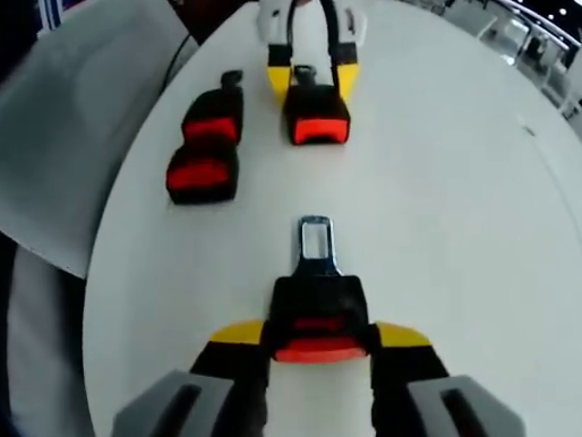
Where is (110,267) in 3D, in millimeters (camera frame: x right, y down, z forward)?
(-142, 38, 145)

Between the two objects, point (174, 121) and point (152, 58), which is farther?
point (152, 58)

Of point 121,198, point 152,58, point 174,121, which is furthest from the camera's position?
point 152,58

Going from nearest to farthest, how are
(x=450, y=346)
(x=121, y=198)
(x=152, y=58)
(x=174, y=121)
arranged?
(x=450, y=346), (x=121, y=198), (x=174, y=121), (x=152, y=58)

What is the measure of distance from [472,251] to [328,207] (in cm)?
12.3

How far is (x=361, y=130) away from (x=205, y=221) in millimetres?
161

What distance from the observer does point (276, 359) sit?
0.10 metres

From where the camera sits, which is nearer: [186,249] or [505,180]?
[186,249]

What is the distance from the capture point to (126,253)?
15.1 cm

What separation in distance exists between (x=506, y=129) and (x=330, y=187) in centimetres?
33.5

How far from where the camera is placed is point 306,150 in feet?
0.65

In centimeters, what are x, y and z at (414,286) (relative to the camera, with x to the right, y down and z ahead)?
(8.1, 4.6, 13.8)

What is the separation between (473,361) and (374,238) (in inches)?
4.77

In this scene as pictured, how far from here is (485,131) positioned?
0.23 meters

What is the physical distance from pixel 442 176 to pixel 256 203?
0.542 feet

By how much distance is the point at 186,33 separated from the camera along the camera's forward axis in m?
0.33

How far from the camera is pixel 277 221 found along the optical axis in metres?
0.16

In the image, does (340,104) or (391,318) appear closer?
(391,318)

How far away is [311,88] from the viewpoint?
0.661 ft

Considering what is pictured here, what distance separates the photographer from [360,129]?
0.21 meters

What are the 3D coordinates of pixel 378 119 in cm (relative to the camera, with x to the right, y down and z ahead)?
(8.9, -10.3, 22.1)

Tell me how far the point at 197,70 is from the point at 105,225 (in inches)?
10.15

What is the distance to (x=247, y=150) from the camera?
0.20m
